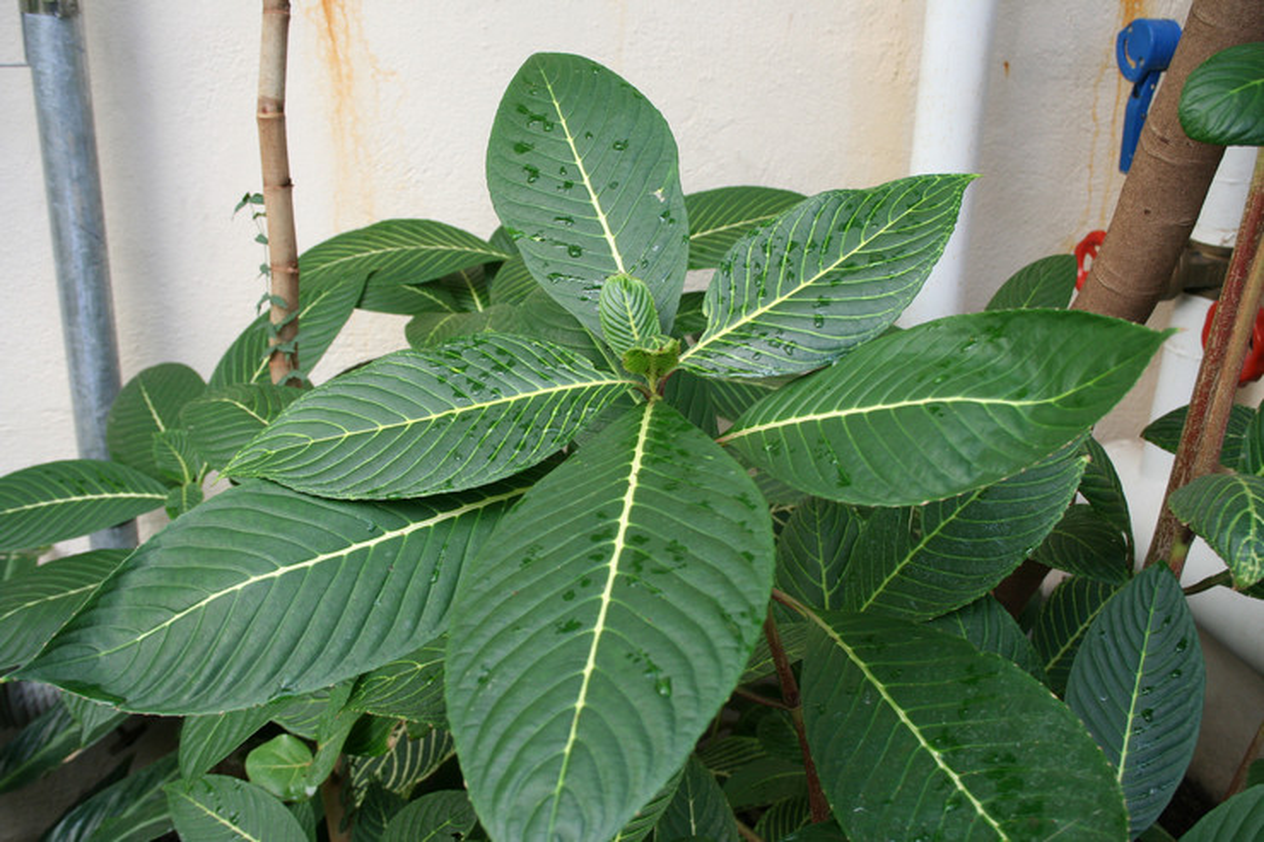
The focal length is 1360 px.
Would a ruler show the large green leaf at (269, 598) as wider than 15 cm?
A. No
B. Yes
A
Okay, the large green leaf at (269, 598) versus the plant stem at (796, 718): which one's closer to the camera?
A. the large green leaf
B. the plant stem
A
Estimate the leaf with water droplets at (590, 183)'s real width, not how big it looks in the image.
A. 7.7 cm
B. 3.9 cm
A
